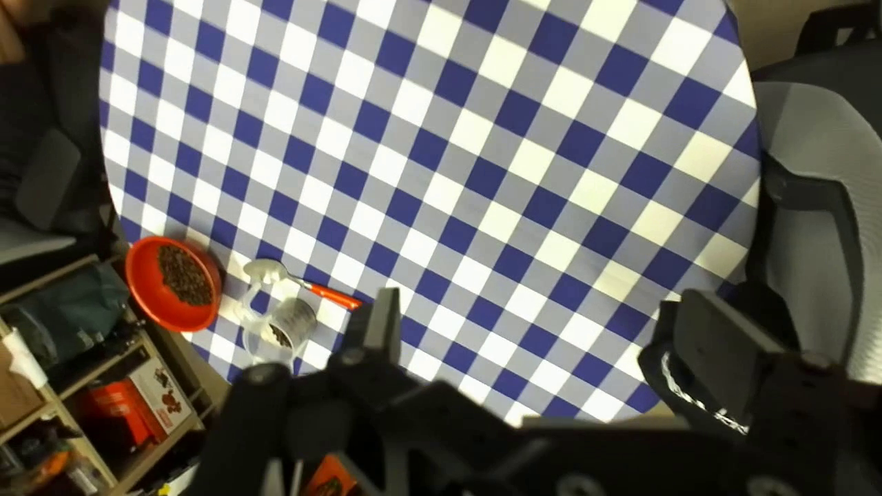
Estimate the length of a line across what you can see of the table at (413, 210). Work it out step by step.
Actual size ~ 94.4 cm
Edge pixels: (116, 210), (756, 210)
Size in the image = 756 - 116 = 640 px
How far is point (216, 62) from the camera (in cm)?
70.0
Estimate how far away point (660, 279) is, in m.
0.630
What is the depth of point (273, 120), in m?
0.708
